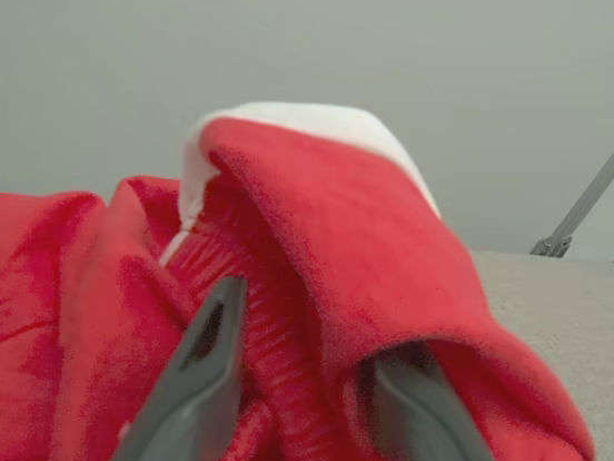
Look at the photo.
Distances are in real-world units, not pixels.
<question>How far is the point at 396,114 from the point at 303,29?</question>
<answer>about 7 inches</answer>
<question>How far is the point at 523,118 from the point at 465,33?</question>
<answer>about 8 inches</answer>
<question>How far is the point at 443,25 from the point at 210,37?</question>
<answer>about 11 inches</answer>
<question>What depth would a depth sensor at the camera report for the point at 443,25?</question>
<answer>about 26 inches</answer>
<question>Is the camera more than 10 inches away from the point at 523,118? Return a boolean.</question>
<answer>true</answer>
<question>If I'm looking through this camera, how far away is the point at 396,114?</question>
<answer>about 28 inches</answer>
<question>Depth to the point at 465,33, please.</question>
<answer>about 27 inches</answer>
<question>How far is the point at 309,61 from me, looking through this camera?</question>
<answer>about 24 inches</answer>
